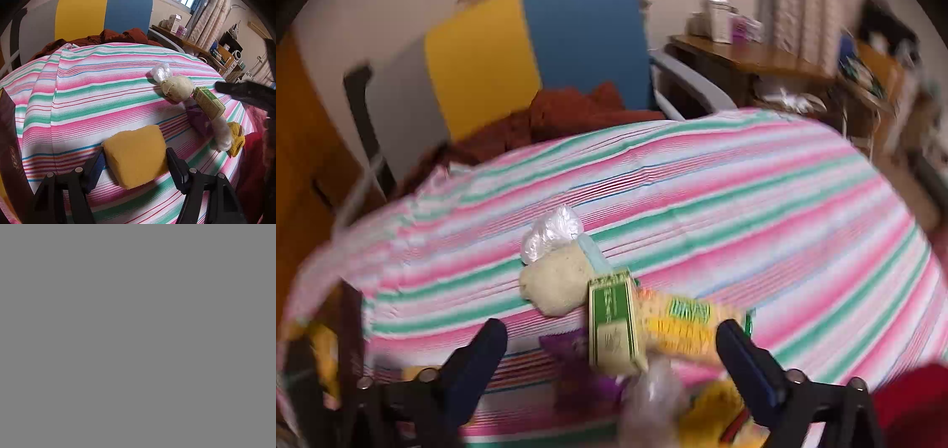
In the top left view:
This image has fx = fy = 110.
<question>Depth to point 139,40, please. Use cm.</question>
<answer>31.3 cm</answer>
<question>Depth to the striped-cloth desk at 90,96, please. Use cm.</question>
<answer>15.4 cm</answer>
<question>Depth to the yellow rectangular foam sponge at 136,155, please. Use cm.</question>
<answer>8.8 cm</answer>
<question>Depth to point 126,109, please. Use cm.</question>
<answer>15.9 cm</answer>
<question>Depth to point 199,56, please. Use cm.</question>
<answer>84.7 cm</answer>
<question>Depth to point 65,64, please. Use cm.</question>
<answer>17.6 cm</answer>
